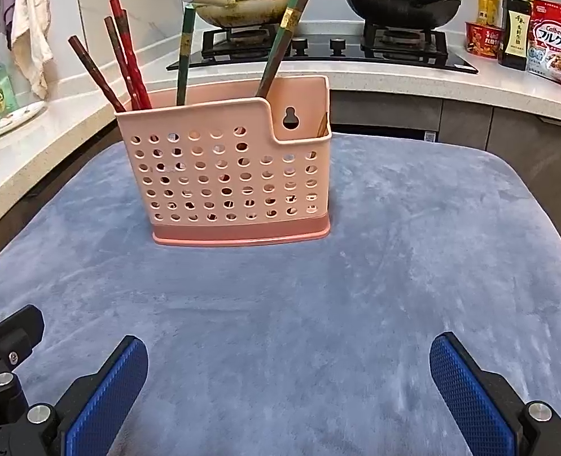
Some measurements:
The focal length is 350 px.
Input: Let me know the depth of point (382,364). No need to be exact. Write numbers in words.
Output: twenty-three centimetres
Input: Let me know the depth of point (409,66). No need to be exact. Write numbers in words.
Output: sixty-nine centimetres
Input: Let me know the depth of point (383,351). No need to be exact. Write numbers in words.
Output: twenty-four centimetres
